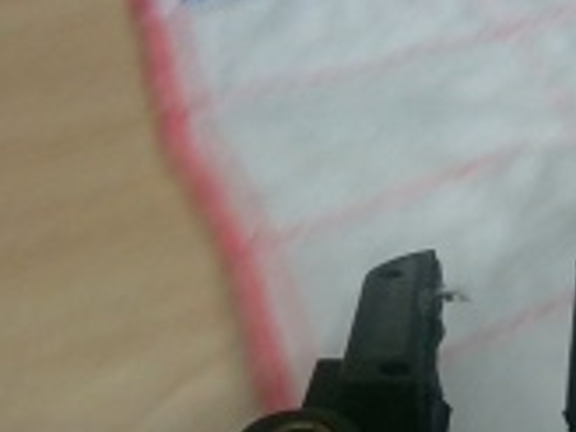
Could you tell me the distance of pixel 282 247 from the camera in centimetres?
17.8

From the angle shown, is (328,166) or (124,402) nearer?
(124,402)

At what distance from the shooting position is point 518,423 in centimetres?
14.5

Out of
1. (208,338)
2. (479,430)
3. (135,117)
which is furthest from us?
(135,117)

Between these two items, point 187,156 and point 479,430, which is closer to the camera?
point 479,430

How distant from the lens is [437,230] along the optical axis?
0.175m

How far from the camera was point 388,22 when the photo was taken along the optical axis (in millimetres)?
220

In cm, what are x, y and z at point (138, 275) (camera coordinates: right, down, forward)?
(-3.2, 1.4, 17.8)

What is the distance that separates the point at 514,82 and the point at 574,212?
0.146ft

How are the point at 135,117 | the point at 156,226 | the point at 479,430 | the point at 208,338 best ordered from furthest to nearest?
1. the point at 135,117
2. the point at 156,226
3. the point at 208,338
4. the point at 479,430

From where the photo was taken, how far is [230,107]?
0.206 metres

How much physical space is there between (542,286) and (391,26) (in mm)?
93

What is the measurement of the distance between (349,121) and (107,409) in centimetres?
9.1

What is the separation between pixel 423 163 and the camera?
188 millimetres

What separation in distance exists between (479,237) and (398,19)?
3.06 inches

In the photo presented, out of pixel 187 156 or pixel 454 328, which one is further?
pixel 187 156

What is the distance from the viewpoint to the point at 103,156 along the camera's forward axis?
201 mm

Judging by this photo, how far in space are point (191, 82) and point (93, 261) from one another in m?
0.058

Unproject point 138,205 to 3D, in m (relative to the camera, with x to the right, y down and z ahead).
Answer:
(-0.034, -0.002, 0.190)

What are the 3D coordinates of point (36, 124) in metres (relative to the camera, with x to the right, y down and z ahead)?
(-0.061, -0.022, 0.210)

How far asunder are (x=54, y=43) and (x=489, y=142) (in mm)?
121

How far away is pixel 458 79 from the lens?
20.4cm

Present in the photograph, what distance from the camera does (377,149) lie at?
0.192 meters
